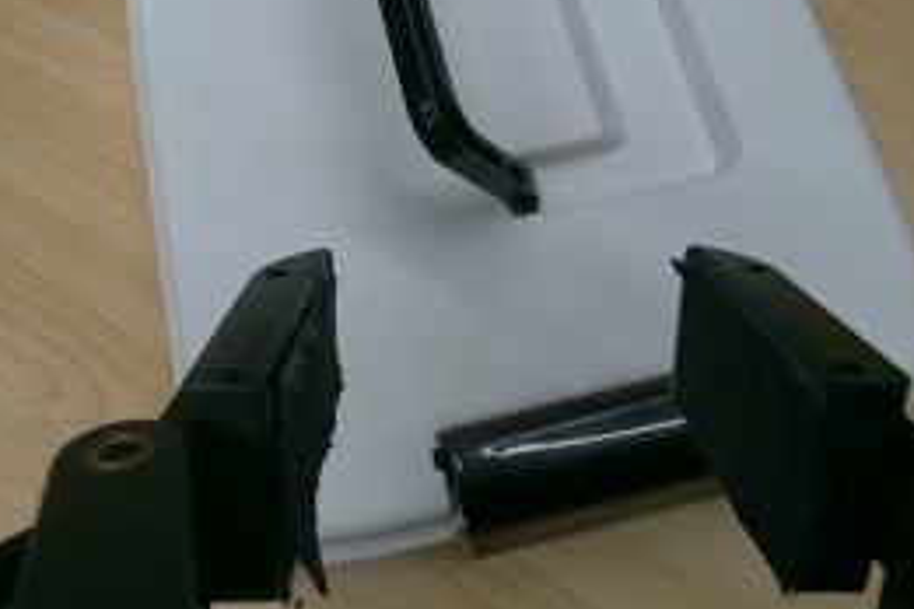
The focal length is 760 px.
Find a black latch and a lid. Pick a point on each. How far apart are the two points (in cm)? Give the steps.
Black latch: pixel (572, 467), depth ≈ 15.5 cm
Lid: pixel (285, 96), depth ≈ 19.1 cm
Gap in the image plane ≈ 10.6 cm
Depth gap = 19.1 - 15.5 = 3.6 cm
Total distance = √(gap in the image plane² + depth gap²) = √(10.6² + 3.6²) = 11.2 cm
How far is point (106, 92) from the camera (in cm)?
22.2
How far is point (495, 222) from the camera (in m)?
0.179
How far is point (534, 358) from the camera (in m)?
0.169
